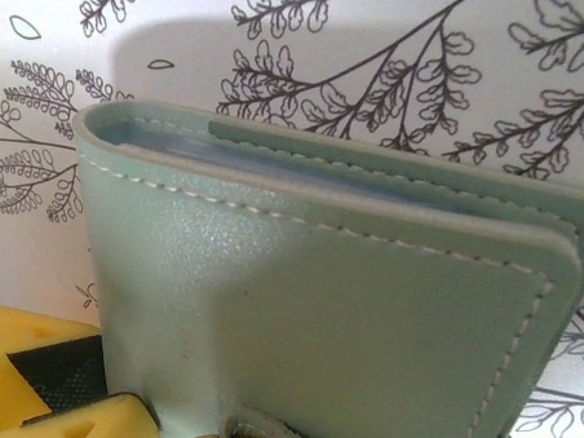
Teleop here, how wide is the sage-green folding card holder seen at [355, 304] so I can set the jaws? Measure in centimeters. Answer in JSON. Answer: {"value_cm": 6.8}
